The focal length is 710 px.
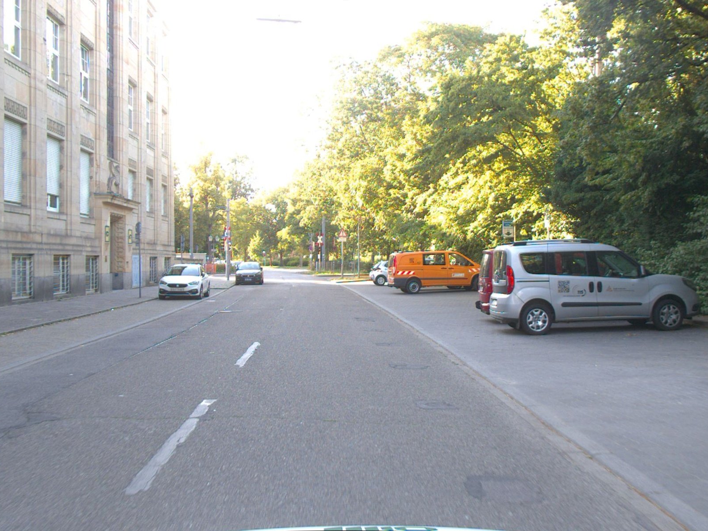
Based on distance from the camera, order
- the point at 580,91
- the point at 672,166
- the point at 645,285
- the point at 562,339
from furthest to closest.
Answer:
the point at 672,166 > the point at 580,91 > the point at 645,285 > the point at 562,339

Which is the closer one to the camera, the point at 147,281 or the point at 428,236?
the point at 147,281

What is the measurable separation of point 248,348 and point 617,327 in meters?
8.04

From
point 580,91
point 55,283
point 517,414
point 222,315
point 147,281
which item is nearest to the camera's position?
point 517,414

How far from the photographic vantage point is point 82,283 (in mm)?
28168

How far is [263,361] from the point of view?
11.0m

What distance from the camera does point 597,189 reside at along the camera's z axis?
23062 millimetres

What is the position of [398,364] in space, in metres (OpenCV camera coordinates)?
(0.67, 1.43, 10.77)

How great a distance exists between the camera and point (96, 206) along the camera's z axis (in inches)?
1200

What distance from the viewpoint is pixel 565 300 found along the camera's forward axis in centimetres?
1501

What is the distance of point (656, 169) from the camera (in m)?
19.0

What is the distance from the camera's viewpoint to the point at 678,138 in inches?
720

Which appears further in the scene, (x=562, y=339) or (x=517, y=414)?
(x=562, y=339)

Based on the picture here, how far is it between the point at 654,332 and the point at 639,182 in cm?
613

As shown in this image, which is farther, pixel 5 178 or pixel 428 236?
pixel 428 236

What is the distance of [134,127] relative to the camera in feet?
121

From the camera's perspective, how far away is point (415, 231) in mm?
41679

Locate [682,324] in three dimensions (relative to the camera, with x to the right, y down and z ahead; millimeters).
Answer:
(7052, 1198, 15453)

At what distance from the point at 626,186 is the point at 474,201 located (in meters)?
13.0

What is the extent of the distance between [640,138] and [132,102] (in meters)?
26.5

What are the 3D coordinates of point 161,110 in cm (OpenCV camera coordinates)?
(-1120, -860, 4138)

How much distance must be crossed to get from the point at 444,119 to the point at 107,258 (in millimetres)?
15708

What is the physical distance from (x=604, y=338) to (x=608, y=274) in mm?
1943
